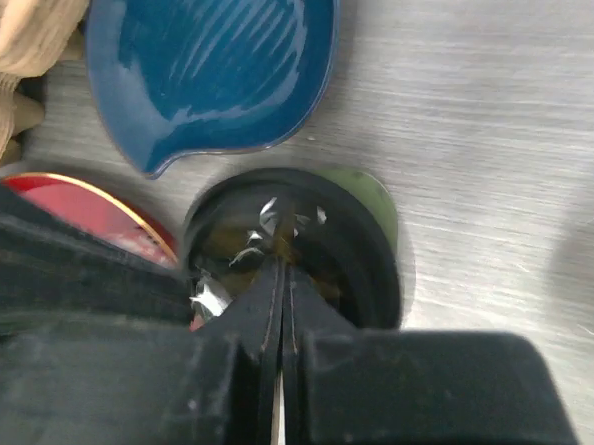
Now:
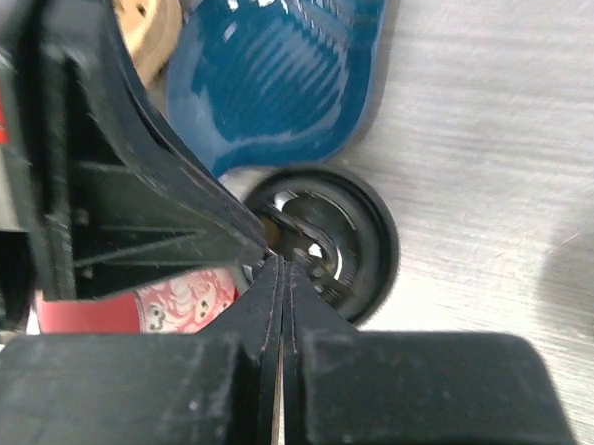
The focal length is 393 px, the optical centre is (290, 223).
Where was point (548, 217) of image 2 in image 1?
[558, 197]
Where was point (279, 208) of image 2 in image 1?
moved
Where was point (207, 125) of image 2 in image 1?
[142, 100]
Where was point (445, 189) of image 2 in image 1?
[432, 167]
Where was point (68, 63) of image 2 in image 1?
moved
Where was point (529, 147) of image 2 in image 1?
[534, 111]
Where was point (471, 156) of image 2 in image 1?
[463, 125]
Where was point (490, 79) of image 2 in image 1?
[485, 26]
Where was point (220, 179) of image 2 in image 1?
[162, 166]
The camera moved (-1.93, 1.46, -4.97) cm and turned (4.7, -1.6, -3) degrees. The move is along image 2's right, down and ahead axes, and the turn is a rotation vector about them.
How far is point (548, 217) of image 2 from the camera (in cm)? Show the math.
Same point in image 1: (558, 197)
Lens distortion: small
Corrected for the turn = (558, 197) rotated by (-4.7, 1.6, 3) degrees = (574, 244)
Disparity in y = 244 - 217 = 27 px
Pixels from centre = 244 - 223 = 21 px
Depth = (focal length * move down - pixels from centre * move ahead) / disparity = (393 * 1.46 - 21 * (-4.97)) / 27 = (573.78 - (-104.37)) / 27 = 678.15 / 27 = 25.1 cm
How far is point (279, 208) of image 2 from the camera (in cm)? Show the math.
Same point in image 1: it moved, so can't triangulate
Depth ≈ 19.5 cm
